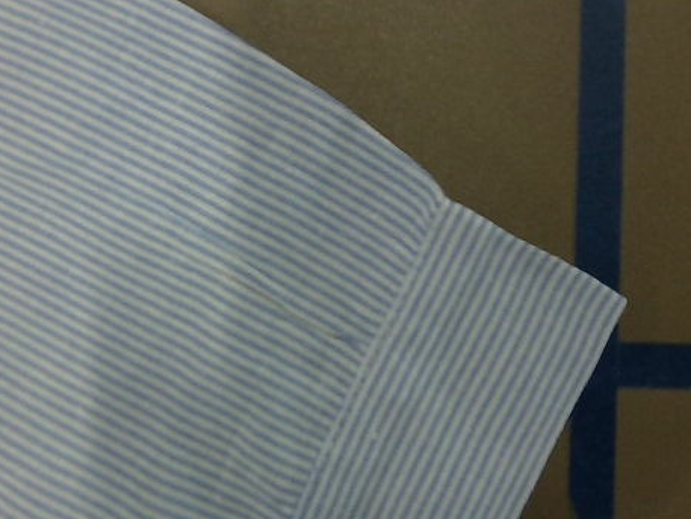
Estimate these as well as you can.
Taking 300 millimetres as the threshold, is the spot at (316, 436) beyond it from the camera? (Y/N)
N
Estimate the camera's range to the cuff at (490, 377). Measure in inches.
5.8 inches
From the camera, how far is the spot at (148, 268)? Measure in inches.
6.0 inches
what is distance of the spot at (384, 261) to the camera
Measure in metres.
0.150 metres
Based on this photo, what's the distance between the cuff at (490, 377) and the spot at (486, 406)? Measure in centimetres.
0.6 centimetres
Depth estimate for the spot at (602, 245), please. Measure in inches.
5.9 inches
